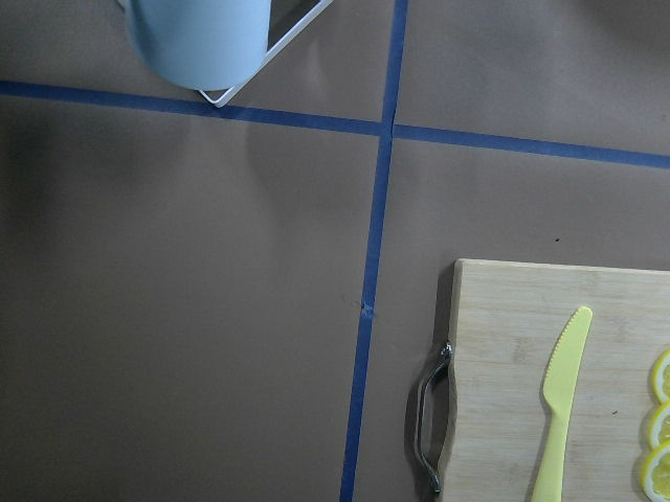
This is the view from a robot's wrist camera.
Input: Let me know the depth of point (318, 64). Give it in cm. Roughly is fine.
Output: 34 centimetres
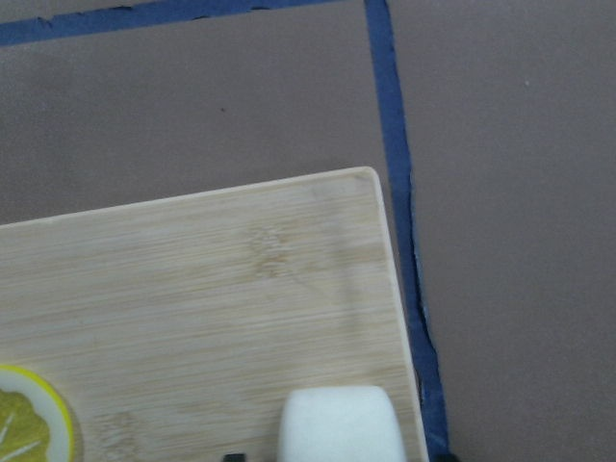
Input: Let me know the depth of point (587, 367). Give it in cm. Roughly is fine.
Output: 17 centimetres
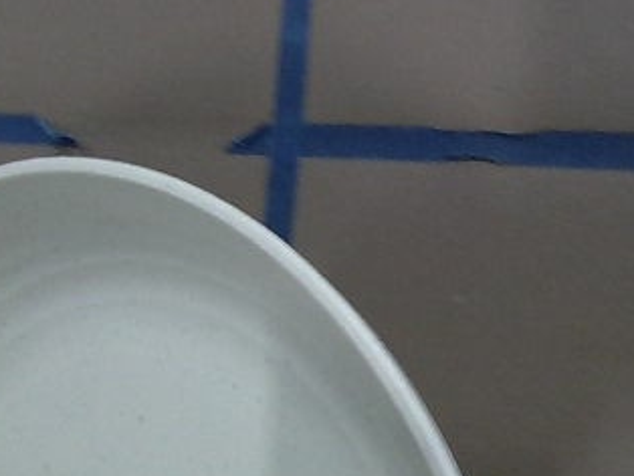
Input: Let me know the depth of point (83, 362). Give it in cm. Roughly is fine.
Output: 21 centimetres
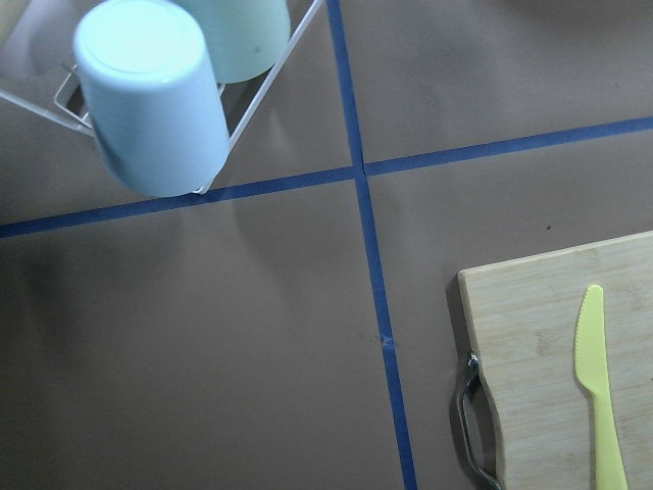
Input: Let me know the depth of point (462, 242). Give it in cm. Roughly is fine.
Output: 36 centimetres
